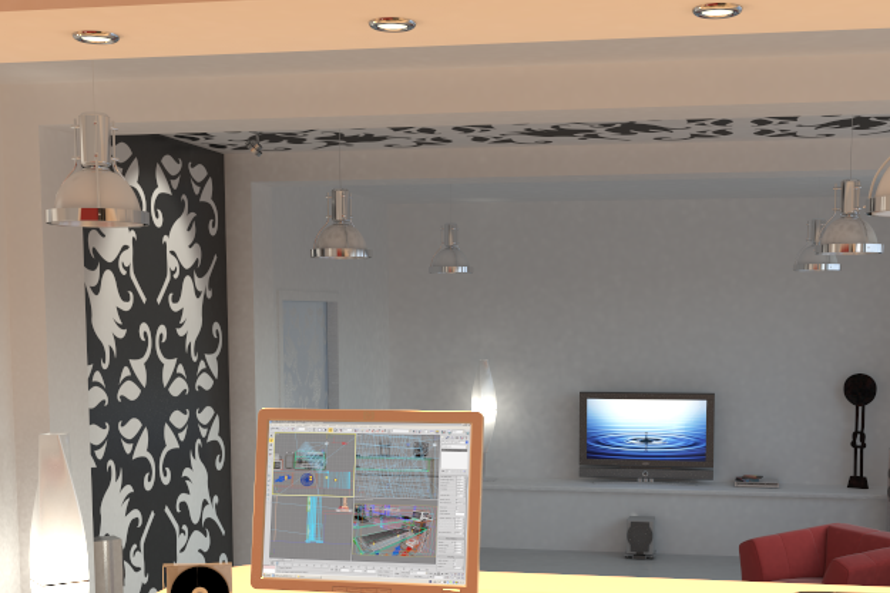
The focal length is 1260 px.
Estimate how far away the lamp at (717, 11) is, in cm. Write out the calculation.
Edge pixels: (692, 10), (741, 10)
True span ~ 10.1 cm
Span in the image = 741 - 692 = 49 px
Depth = focal length * true span / span in the image = 1260 * 10.1 / 49 = 259.7 cm
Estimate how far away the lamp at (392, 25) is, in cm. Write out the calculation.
Edge pixels: (369, 24), (416, 24)
True span ~ 10.3 cm
Span in the image = 416 - 369 = 47 px
Depth = focal length * true span / span in the image = 1260 * 10.3 / 47 = 276.1 cm
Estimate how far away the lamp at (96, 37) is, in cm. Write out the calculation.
Edge pixels: (73, 37), (119, 37)
True span ~ 10.6 cm
Span in the image = 119 - 73 = 46 px
Depth = focal length * true span / span in the image = 1260 * 10.6 / 46 = 290.3 cm
